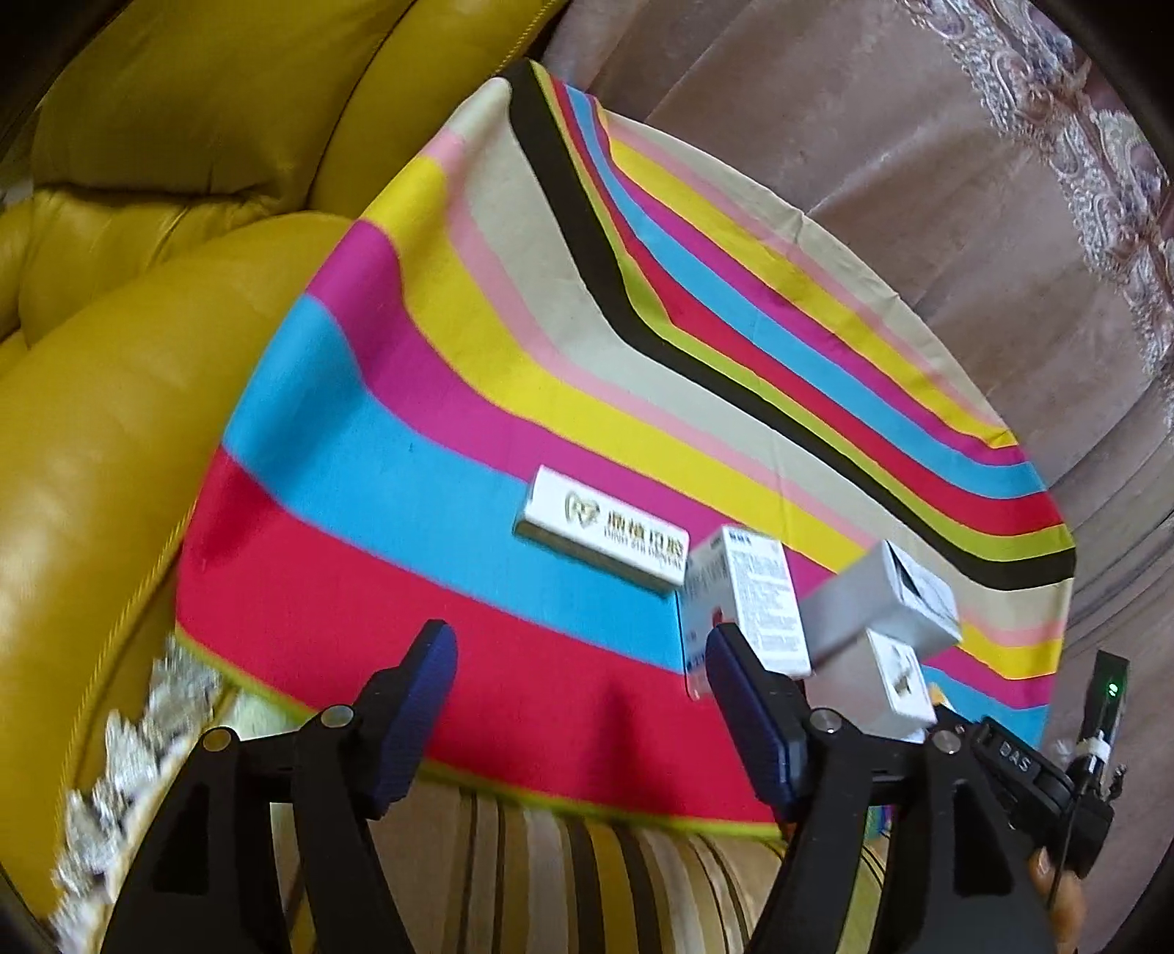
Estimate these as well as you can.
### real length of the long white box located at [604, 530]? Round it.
8 cm.

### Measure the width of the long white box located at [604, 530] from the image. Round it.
It's about 3 cm across.

